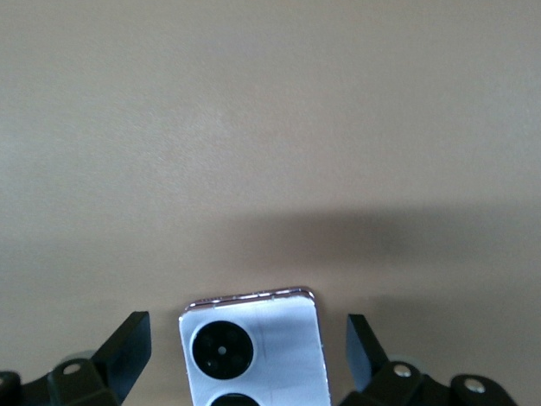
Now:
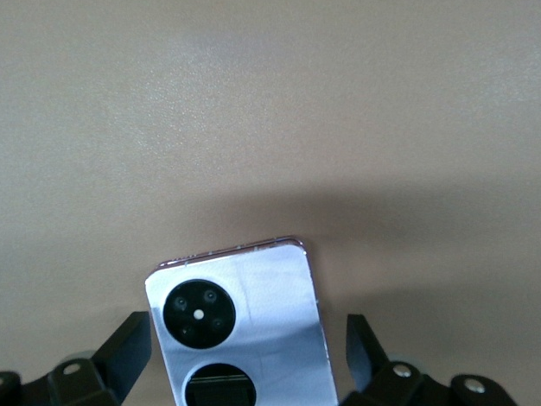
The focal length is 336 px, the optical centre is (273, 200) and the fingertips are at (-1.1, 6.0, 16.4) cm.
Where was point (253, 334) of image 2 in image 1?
[266, 371]
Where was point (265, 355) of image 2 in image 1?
[276, 389]
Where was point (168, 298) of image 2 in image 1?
[198, 335]
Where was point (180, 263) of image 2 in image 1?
[208, 304]
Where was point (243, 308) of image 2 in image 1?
[259, 347]
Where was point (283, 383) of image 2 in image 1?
out of view
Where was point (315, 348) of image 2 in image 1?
[318, 386]
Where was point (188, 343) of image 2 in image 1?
[212, 374]
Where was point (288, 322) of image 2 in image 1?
[296, 362]
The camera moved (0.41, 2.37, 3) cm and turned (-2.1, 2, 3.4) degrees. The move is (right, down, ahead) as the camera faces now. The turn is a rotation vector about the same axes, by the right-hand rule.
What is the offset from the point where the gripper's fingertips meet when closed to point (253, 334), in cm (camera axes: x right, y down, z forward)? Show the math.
In image 1: (266, 371)
Lens distortion: small
Corrected for the turn = (266, 371) rotated by (2.1, -2, -3.4) degrees = (264, 356)
Shift in y = 356 − 334 = 22 px
Pixels from centre = 356 − 200 = 156 px
Depth = (focal length × move down − pixels from centre × move ahead) / shift = (336 × 2.37 − 156 × 3) / 22 = (796.32 − 468) / 22 = 328.32 / 22 = 14.9 cm
Right of the camera = (x − centre x) × depth / focal length = (253 − 273) × 14.9 / 336 = -0.9 cm
Down from the camera = (y − centre y) × depth / focal length = (334 − 200) × 14.9 / 336 = 5.9 cm
From the fingertips = (right, down, depth) − fingertips = (-0.9, 5.9, 14.9) − (-1.1, 6.0, 16.4) = (0.2, -0.1, -1.5) cm
Between the fingers? yes
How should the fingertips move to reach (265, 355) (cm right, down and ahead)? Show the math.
In image 1: (276, 389)
Lens distortion: small
Corrected for the turn = (276, 389) rotated by (2.1, -2, -3.4) degrees = (275, 373)
Shift in y = 373 − 355 = 18 px
Pixels from centre = 373 − 200 = 173 px
Depth = (focal length × move down − pixels from centre × move ahead) / shift = (336 × 2.37 − 173 × 3) / 18 = (796.32 − 519) / 18 = 277.32 / 18 = 15.4 cm
Right of the camera = (x − centre x) × depth / focal length = (265 − 273) × 15.4 / 336 = -0.4 cm
Down from the camera = (y − centre y) × depth / focal length = (355 − 200) × 15.4 / 336 = 7.1 cm
From the fingertips = (right, down, depth) − fingertips = (-0.4, 7.1, 15.4) − (-1.1, 6.0, 16.4) = (0.7, 1.1, -1.0) cm
Between the fingers? maybe
